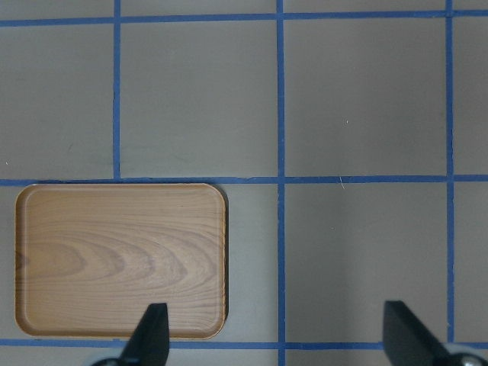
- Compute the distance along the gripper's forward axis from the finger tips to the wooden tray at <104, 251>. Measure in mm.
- 353 millimeters
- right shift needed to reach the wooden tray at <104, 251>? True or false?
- False
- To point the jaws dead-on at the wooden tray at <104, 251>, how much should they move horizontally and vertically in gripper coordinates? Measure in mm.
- Left 225 millimeters / down 82 millimeters
